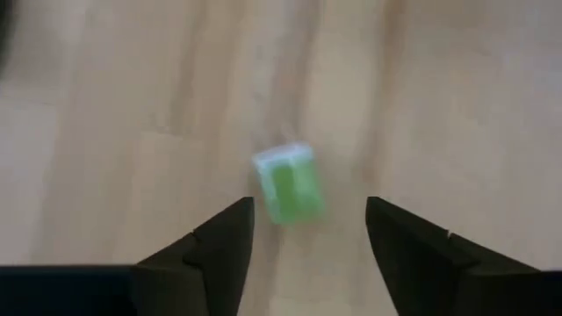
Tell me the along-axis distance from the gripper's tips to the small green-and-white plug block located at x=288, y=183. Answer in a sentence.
Along the tool axis, the small green-and-white plug block located at x=288, y=183 sits beyond the tool tip by 2.9 centimetres.
